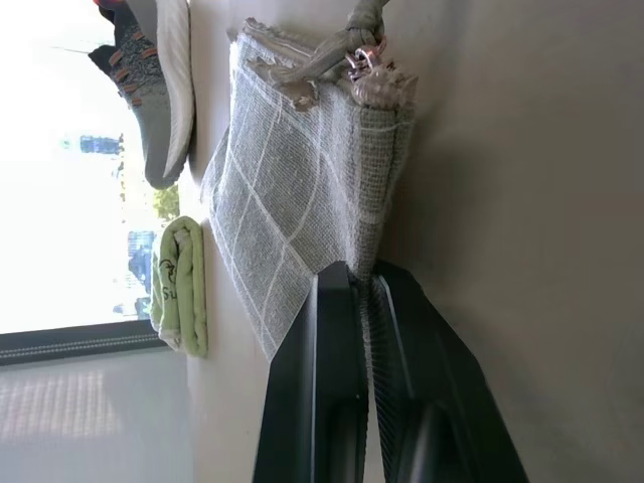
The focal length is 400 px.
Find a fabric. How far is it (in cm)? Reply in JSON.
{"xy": [177, 312], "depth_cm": 39.7}
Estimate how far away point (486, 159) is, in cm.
7.7
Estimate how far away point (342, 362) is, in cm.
6.5
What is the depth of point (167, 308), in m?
0.392
